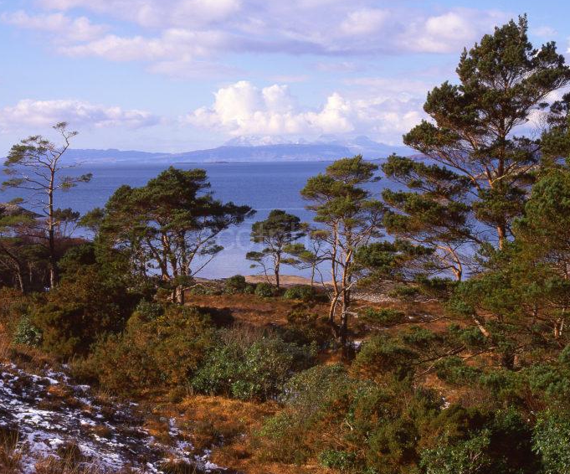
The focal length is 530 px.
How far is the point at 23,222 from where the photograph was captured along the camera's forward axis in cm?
2618

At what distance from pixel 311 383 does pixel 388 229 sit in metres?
5.34

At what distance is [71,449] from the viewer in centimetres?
907

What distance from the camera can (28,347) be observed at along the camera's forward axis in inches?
730

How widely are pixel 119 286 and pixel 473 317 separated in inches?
573

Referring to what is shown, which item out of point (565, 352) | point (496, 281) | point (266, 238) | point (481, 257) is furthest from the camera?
point (266, 238)

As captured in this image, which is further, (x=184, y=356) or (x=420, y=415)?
(x=184, y=356)

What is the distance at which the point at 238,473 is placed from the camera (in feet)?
35.4

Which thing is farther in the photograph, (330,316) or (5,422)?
(330,316)

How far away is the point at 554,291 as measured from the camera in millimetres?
9850

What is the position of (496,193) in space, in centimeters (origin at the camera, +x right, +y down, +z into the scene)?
(581, -118, 1472)

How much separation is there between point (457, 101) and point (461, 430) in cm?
1028

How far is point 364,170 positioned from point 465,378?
45.3 feet

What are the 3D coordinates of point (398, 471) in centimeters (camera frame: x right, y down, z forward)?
(207, 426, 973)

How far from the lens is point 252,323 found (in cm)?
2562

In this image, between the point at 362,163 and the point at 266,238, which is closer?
the point at 362,163

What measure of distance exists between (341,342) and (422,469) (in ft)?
42.8

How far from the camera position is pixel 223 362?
1665 cm

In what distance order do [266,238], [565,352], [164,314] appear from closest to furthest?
[565,352]
[164,314]
[266,238]

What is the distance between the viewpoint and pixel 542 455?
903 centimetres

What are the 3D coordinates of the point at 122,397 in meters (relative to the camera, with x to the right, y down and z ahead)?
(-4.57, 4.51, 14.99)

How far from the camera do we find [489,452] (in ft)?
30.3

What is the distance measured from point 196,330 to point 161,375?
2.29 metres
